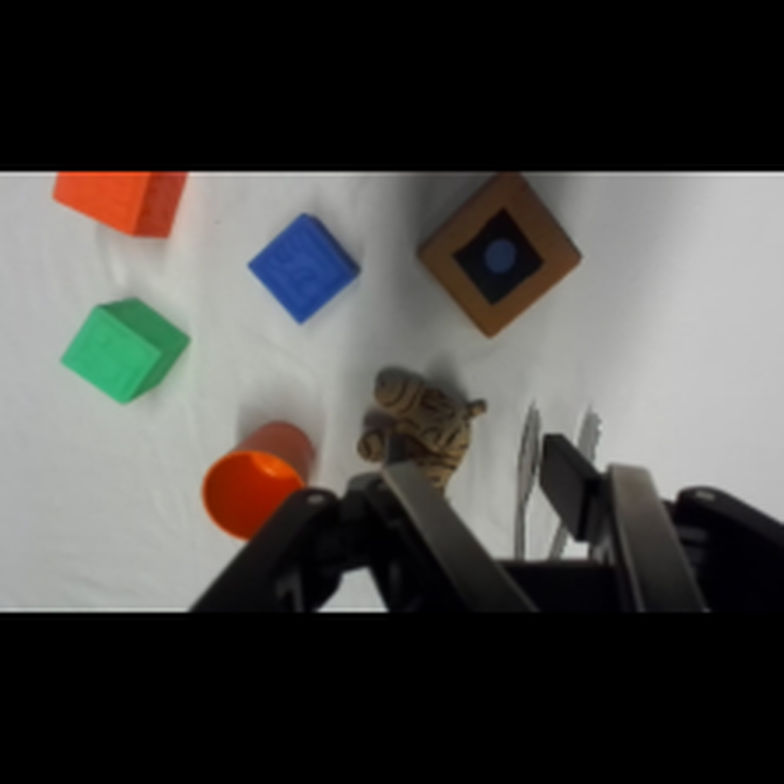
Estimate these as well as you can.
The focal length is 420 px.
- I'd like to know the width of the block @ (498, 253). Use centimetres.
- It's about 8.8 centimetres across.
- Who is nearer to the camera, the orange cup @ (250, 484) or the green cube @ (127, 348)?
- the green cube
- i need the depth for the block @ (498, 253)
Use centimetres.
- Roughly 31.3 centimetres.
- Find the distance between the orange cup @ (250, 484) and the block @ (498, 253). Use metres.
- I'd say 0.287 metres.
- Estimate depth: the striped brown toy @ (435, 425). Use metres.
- 0.324 metres, roughly.
